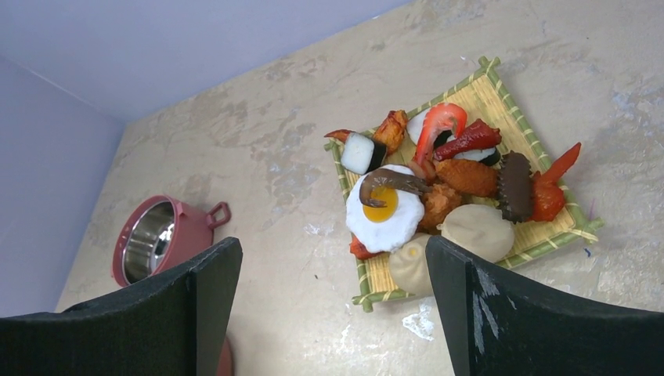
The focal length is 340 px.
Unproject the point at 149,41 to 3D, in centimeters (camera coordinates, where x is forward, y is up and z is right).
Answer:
(61.5, 27.7, -34.4)

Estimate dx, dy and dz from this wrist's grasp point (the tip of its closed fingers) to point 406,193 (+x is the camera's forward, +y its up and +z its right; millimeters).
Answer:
(180, 25, 68)

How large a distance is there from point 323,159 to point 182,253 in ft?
0.772

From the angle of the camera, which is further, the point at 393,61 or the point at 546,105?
the point at 393,61

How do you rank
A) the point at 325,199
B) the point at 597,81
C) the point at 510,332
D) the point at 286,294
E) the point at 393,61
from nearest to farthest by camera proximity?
the point at 510,332
the point at 597,81
the point at 286,294
the point at 325,199
the point at 393,61

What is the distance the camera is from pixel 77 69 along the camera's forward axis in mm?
698

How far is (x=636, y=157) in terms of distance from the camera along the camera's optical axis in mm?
288

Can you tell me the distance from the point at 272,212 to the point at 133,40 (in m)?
0.439

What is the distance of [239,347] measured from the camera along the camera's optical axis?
1.369 feet

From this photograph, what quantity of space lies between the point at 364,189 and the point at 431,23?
0.283m

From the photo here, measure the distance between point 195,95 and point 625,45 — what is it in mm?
720

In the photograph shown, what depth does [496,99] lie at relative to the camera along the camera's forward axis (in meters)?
0.357

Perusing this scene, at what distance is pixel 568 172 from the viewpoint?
1.018ft

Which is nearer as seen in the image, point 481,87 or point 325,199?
point 481,87

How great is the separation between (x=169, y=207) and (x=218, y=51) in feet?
0.995

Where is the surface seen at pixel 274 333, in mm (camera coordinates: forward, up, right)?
(400, -166, -75)

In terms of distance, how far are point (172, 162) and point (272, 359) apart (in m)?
0.457

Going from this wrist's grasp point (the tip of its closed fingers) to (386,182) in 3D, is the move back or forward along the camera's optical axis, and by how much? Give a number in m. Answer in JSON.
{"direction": "forward", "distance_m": 0.185}

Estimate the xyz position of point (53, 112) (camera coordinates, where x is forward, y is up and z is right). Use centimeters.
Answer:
(75.0, 17.9, -63.5)

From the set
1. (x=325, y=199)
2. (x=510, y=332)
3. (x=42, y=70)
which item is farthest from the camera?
(x=42, y=70)

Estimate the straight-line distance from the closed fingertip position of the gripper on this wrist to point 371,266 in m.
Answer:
0.215

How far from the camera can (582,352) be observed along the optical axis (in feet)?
0.187

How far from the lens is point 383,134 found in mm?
382

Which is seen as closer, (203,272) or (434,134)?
(203,272)

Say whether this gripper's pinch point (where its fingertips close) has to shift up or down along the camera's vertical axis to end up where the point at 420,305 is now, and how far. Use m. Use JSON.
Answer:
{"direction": "down", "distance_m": 0.084}

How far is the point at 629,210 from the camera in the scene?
0.276m

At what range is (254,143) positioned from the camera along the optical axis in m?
0.563
